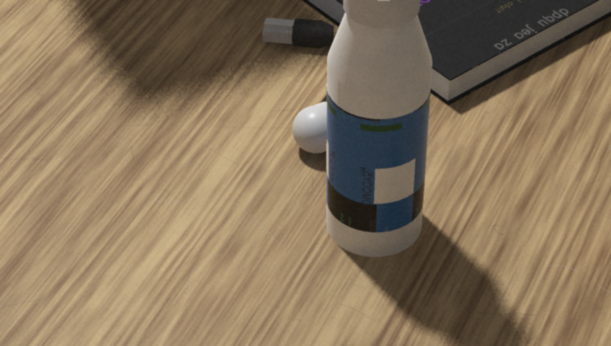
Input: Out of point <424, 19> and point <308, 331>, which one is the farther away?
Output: It's point <424, 19>.
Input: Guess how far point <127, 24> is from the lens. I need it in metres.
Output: It's about 0.760 m away.
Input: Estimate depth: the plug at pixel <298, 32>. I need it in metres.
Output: The plug at pixel <298, 32> sits about 0.737 m away.
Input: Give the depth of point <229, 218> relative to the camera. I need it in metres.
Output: Around 0.652 m.
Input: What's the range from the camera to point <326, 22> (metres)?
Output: Looks like 0.743 m.
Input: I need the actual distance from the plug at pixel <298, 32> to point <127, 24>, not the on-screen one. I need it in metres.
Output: I get 0.092 m.
